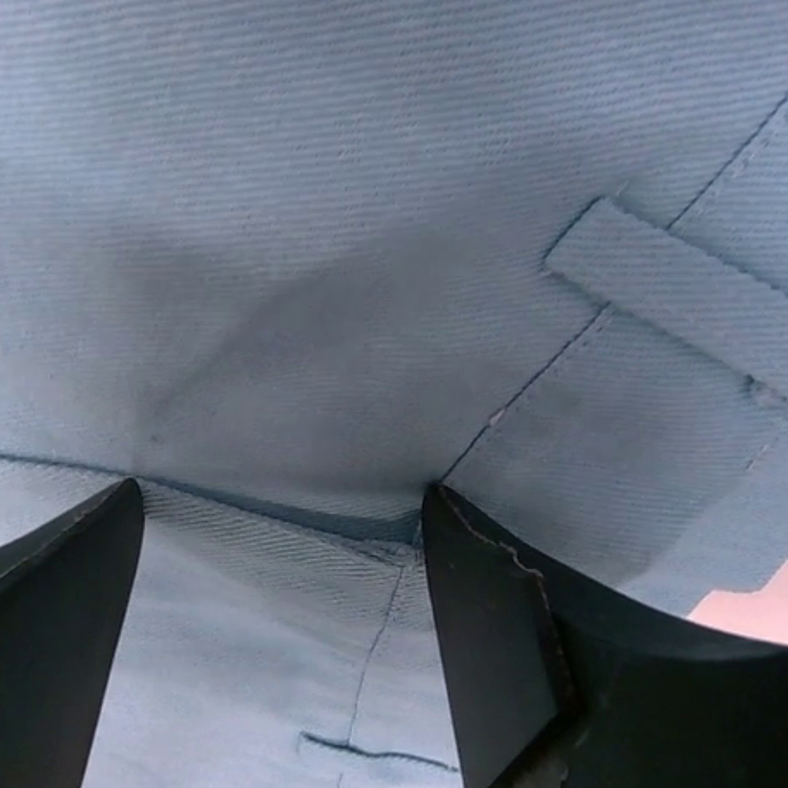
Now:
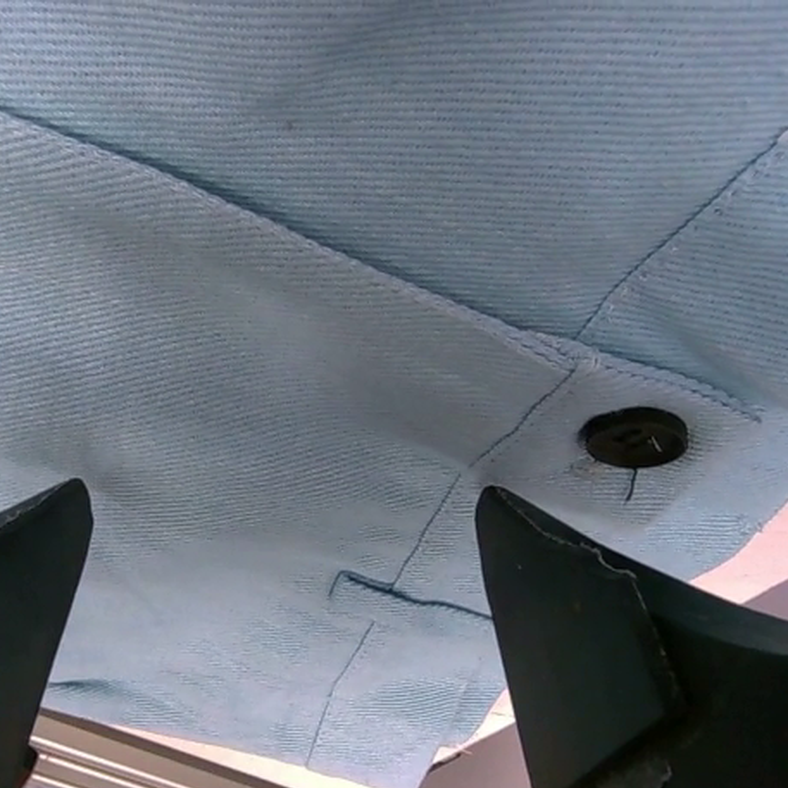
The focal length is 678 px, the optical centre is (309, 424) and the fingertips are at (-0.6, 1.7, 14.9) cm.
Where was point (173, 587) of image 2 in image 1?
[164, 752]
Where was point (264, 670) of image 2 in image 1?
out of view
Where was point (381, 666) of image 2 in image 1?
out of view
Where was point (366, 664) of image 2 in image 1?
out of view
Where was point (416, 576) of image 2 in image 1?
[364, 735]
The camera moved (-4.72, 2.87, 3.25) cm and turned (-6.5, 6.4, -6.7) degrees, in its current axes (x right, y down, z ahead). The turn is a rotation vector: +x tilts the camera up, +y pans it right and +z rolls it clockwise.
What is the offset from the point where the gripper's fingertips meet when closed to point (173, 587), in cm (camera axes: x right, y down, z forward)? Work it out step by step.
Match in image 1: (164, 752)
Lens distortion: small
With the camera's turn undone = (164, 752) rotated by (6.5, -6.4, 6.7) degrees = (58, 648)
Shift in x = 58 - 173 = -115 px
Pixels from centre = 58 - 309 = -251 px
Depth = (focal length * move right - pixels from centre * move ahead) / shift = (678 * (-4.72) - (-251) * 3.25) / (-115) = (-3200.16 - (-815.75)) / (-115) = -2384.41 / (-115) = 20.7 cm
Right of the camera = (x - centre x) * depth / focal length = (173 - 309) * 20.7 / 678 = -4.2 cm
Down from the camera = (y - centre y) * depth / focal length = (587 - 424) * 20.7 / 678 = 5.0 cm
From the fingertips = (right, down, depth) - fingertips = (-4.2, 5.0, 20.7) - (-0.6, 1.7, 14.9) = (-3.6, 3.3, 5.8) cm
Is that point where the fingertips would close? no
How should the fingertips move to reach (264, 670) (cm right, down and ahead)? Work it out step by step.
Match in image 1: out of view, so can't triangulate
Depth by eye: about 23.0 cm
Right of the camera = (x - centre x) * depth / focal length = (264 - 309) * 23.0 / 678 = -1.5 cm
Down from the camera = (y - centre y) * depth / focal length = (670 - 424) * 23.0 / 678 = 8.3 cm
From the fingertips = (right, down, depth) - fingertips = (-1.5, 8.3, 23.0) - (-0.6, 1.7, 14.9) = (-0.9, 6.6, 8.1) cm
Is that point where the fingertips would close? no
